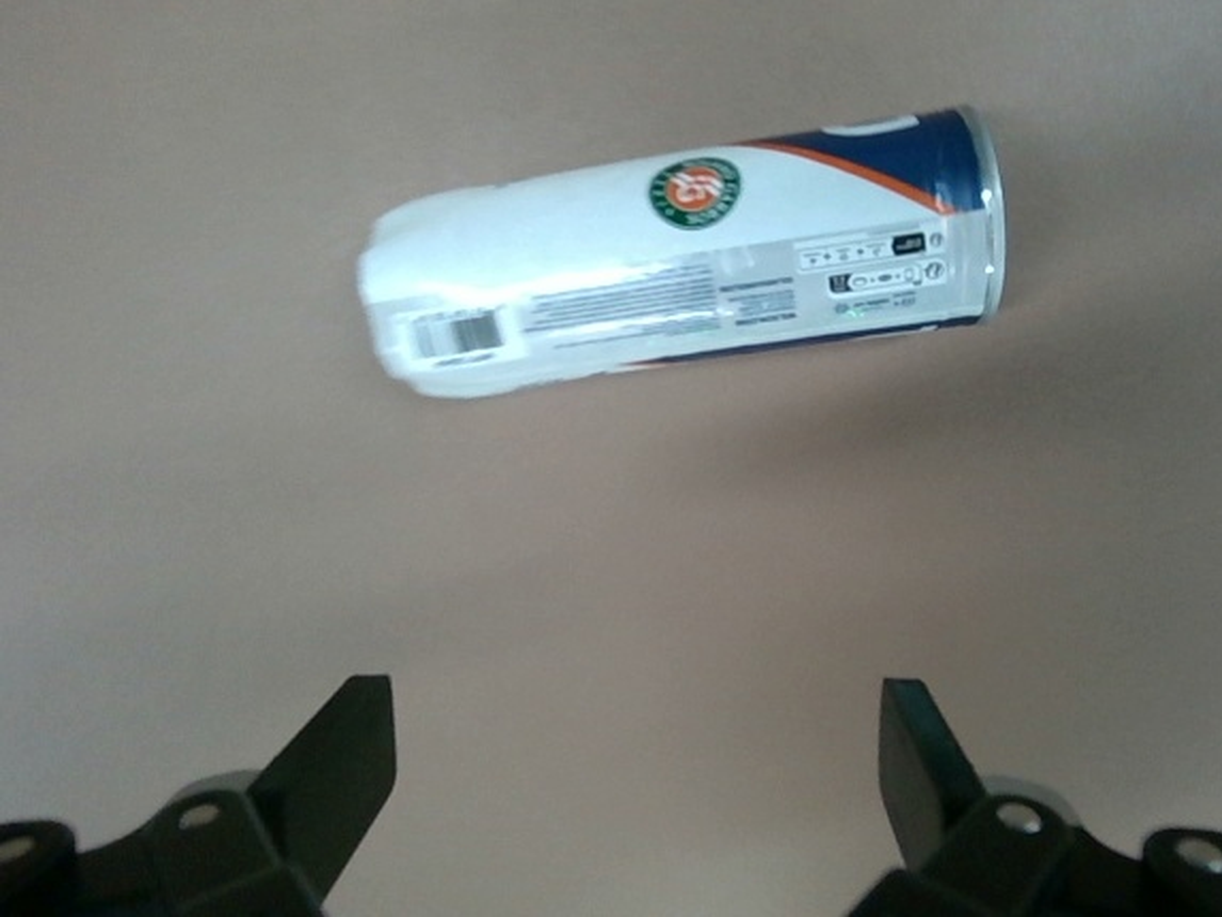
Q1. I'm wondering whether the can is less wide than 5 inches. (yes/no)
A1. yes

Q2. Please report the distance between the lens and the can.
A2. 10.1 inches

